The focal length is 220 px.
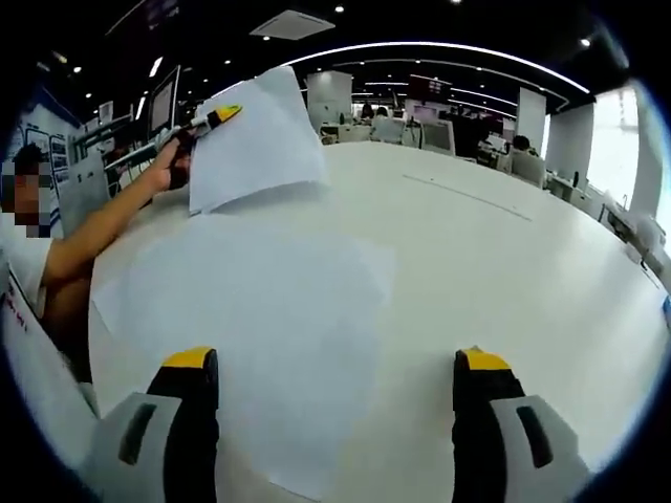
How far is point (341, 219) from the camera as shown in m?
0.259

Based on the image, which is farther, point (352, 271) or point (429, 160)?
point (429, 160)

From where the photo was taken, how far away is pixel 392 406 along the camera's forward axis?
9.0 centimetres

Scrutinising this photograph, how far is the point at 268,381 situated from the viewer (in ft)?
0.331

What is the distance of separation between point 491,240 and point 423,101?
3.099 metres

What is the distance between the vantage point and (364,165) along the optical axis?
52.1 cm

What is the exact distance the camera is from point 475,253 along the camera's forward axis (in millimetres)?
202

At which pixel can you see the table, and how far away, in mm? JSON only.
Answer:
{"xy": [503, 262], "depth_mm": 188}

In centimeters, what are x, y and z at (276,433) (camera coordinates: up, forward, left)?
(-8.6, 7.7, 2.8)

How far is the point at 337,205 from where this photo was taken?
0.293 metres

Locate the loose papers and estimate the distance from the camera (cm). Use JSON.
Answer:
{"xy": [252, 314], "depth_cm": 14.0}

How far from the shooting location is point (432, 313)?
140 mm

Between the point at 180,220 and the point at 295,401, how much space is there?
30.7 cm

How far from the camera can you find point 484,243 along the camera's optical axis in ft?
0.715

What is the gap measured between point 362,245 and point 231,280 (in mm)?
124

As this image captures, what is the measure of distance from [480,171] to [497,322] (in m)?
0.733

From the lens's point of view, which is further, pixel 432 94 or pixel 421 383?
pixel 432 94

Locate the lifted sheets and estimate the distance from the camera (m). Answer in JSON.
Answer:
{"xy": [257, 136], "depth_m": 0.300}

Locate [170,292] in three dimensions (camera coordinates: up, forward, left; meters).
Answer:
(-0.033, 0.151, 0.144)

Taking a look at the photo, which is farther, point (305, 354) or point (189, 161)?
point (189, 161)
